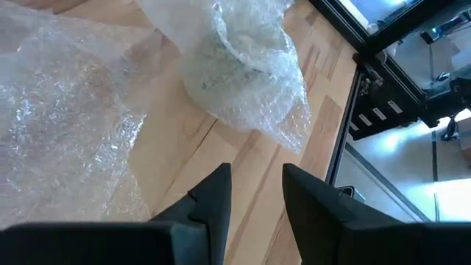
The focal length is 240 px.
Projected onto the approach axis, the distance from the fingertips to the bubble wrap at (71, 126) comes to 10.9cm.
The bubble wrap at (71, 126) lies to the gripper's left.
